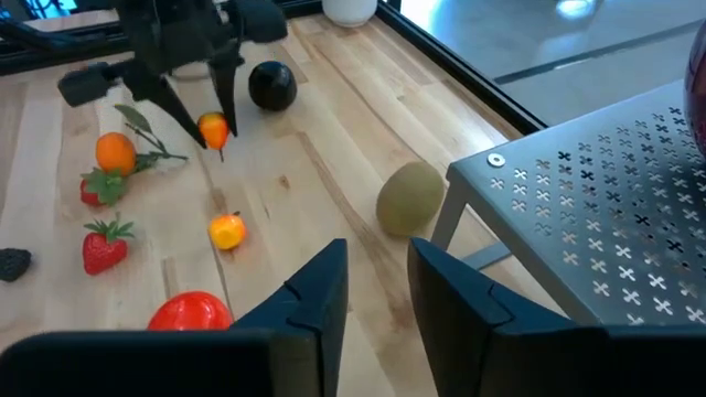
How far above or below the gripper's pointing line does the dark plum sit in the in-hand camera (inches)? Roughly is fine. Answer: up by 1
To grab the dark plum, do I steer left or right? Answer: left
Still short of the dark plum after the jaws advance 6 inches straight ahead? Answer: Yes.
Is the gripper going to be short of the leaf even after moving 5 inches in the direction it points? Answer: Yes.
